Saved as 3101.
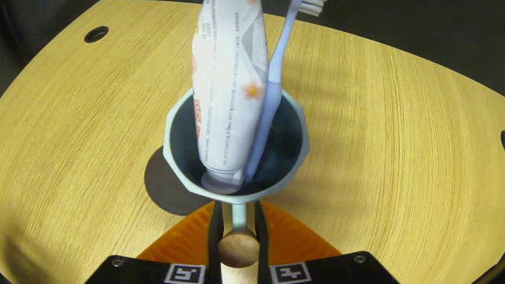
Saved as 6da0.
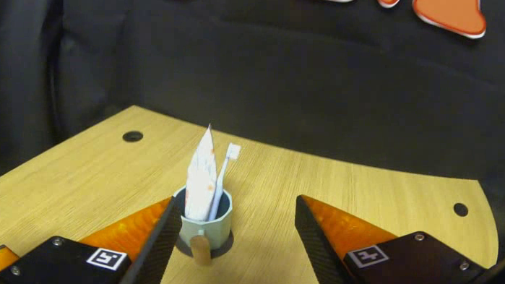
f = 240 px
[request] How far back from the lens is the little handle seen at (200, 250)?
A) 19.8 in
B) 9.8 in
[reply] B)
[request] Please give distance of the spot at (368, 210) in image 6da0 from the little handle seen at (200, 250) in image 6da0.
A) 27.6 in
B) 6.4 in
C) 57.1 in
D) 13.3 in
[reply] D)
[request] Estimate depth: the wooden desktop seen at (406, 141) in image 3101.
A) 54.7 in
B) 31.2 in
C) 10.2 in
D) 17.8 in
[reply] C)
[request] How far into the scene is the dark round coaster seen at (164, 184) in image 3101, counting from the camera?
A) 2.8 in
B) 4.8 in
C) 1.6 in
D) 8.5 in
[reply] D)
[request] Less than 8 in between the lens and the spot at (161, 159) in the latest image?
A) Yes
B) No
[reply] B)
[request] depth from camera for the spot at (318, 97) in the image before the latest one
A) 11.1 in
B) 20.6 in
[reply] A)
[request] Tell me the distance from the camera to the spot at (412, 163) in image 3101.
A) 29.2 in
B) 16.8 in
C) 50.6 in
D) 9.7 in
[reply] D)
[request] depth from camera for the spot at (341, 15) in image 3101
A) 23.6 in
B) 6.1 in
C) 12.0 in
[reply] C)
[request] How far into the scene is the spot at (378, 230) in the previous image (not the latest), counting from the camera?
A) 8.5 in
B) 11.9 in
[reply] A)
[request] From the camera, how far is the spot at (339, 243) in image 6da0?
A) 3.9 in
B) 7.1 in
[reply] A)
